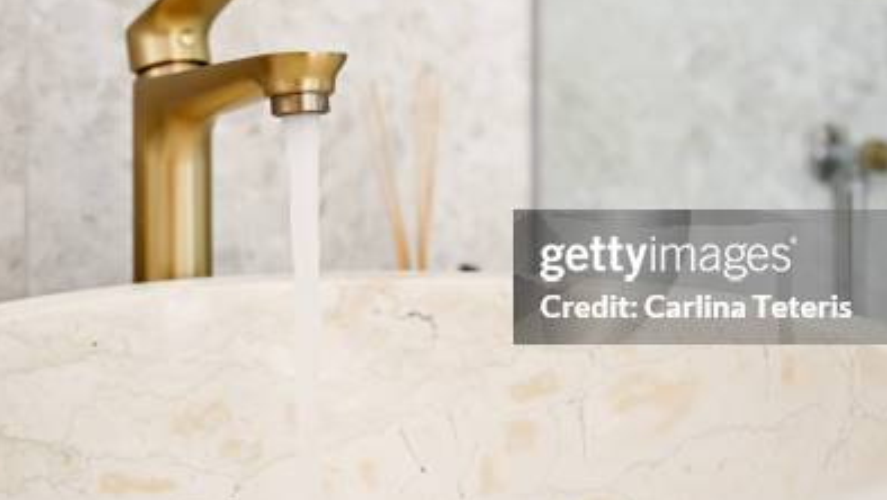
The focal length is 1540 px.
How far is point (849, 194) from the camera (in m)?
0.791
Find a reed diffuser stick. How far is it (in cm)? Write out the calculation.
Position in the image: (426, 158)
Edge pixels: (422, 269), (428, 73)
Size in pixels = √((428 - 422)² + (269 - 73)²) = 196 px
Physical size ≈ 12.4 cm
Distance = focal length · physical size / size in pixels = 1540 · 12.4 / 196 = 97.4 cm
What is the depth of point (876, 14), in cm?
78.4
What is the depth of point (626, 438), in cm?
68.7
